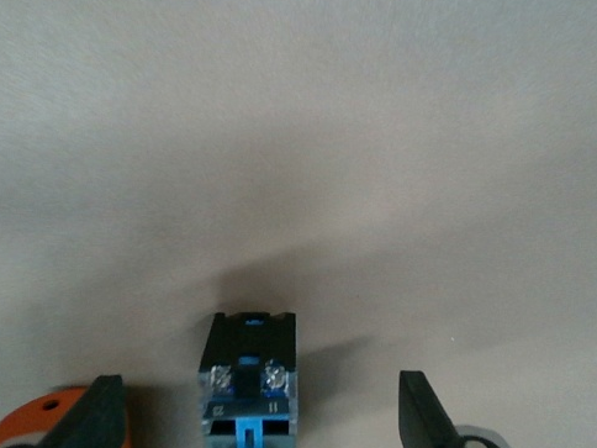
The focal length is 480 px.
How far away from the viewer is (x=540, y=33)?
0.472 ft

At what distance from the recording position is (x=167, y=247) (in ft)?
0.54

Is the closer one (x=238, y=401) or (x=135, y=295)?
(x=238, y=401)

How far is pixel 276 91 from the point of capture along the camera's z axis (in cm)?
14.7

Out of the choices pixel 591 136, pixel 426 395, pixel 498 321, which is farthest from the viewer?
pixel 498 321

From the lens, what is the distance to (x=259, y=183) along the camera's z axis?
0.16 m

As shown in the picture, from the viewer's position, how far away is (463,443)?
0.359ft

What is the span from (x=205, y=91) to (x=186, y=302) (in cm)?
7.4

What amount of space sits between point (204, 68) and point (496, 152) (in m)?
0.10

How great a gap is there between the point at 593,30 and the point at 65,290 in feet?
0.63

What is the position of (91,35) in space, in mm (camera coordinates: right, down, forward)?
(-62, -56, 139)

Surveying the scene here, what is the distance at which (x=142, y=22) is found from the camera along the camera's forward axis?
0.455ft

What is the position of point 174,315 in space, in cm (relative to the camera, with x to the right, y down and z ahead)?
(-4.5, 3.3, 17.3)

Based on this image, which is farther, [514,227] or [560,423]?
[560,423]

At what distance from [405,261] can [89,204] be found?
10.9 centimetres

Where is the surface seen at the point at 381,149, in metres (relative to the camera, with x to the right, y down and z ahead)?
(0.027, -0.024, 0.155)

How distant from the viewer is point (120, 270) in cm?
16.6

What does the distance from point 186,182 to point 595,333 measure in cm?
16.0

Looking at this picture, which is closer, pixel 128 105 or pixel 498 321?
pixel 128 105

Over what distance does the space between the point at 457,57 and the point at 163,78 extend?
3.57 inches

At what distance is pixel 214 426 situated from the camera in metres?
0.15

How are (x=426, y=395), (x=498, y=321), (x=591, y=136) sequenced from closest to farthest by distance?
(x=426, y=395), (x=591, y=136), (x=498, y=321)

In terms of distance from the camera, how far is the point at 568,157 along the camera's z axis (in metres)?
0.16
